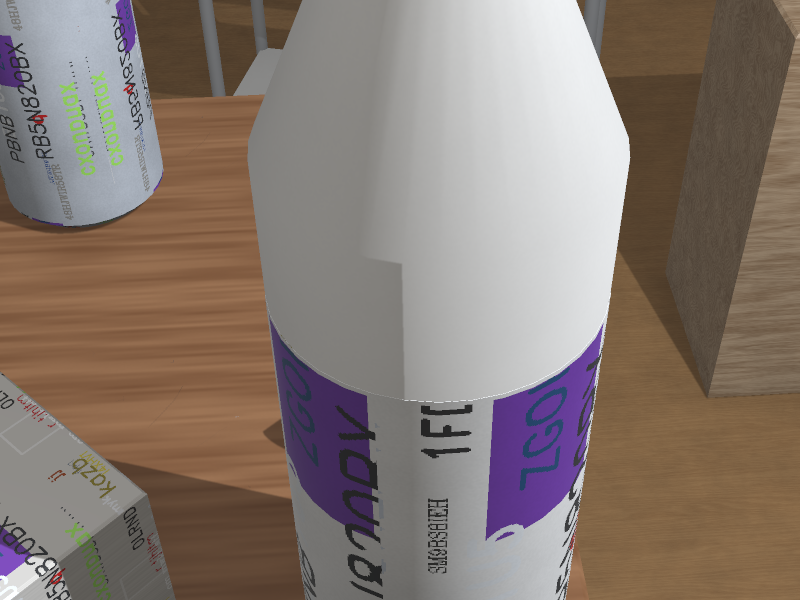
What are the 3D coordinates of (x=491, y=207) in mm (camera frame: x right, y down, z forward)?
(16, -16, 201)

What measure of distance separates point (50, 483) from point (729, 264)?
131.0 cm

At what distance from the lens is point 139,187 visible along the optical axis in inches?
19.81

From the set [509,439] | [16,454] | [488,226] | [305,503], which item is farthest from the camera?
[16,454]

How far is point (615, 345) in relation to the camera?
171.8 centimetres

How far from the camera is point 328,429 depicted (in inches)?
9.69

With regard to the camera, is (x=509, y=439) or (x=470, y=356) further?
(x=509, y=439)

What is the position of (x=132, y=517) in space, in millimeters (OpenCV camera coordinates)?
(-71, 58, 307)

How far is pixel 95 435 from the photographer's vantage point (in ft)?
1.376

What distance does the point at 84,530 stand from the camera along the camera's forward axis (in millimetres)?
298

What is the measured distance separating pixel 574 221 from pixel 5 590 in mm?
172

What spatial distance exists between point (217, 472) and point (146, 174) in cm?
15.9

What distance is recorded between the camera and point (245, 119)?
0.565m

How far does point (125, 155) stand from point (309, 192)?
0.985 ft

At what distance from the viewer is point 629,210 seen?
6.399ft

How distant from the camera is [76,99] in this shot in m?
0.458

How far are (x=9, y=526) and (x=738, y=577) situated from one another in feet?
4.165

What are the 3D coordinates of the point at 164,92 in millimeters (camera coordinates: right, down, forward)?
(-456, -402, 2239)

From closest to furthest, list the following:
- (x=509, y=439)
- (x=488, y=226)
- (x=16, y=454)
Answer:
(x=488, y=226)
(x=509, y=439)
(x=16, y=454)

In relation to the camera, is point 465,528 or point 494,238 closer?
point 494,238

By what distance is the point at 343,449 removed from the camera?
24.7 cm

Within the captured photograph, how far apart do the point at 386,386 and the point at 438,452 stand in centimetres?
2.1
